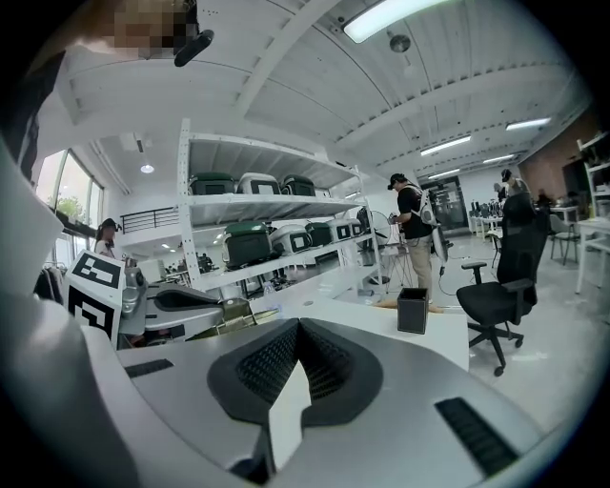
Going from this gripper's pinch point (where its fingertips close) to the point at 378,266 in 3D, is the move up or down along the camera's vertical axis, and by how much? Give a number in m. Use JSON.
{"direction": "down", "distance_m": 0.206}

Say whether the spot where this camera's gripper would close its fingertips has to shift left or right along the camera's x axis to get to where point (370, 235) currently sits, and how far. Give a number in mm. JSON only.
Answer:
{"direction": "right", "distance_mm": 820}

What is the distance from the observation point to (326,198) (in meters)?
1.18

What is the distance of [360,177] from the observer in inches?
66.97

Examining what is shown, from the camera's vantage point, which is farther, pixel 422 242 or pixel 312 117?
pixel 312 117

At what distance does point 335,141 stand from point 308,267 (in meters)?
3.28

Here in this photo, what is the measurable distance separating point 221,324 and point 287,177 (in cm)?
111.8

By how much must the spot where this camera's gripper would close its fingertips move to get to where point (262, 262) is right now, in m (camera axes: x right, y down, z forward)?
(-0.245, 0.050, 0.767)

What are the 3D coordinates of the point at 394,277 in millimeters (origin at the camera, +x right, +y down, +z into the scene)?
(1715, 599, 2417)

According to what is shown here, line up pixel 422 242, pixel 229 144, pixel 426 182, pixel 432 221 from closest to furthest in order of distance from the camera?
pixel 229 144 → pixel 432 221 → pixel 422 242 → pixel 426 182

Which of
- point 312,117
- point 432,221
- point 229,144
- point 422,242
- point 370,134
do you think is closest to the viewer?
point 229,144

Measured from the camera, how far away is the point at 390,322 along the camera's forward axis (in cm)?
42.3

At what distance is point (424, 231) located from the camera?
1.35 metres

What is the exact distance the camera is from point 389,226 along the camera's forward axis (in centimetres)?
233.9

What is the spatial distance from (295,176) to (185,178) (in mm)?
780

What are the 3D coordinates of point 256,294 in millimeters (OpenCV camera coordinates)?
(-866, 918, 2553)

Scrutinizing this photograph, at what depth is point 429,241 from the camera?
137.9 cm

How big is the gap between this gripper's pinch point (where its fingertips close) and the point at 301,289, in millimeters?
1320

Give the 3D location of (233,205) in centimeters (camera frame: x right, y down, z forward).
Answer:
(-42.2, -24.6, 80.1)

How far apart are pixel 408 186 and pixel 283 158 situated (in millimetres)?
1455

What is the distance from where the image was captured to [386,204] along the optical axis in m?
4.24

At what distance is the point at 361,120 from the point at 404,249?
2.09 metres

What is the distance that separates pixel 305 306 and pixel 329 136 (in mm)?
2632

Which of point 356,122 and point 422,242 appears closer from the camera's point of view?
point 422,242

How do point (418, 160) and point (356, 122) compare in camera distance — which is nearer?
point (356, 122)

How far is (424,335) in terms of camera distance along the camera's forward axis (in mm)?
301

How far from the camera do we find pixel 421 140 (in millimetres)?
2175
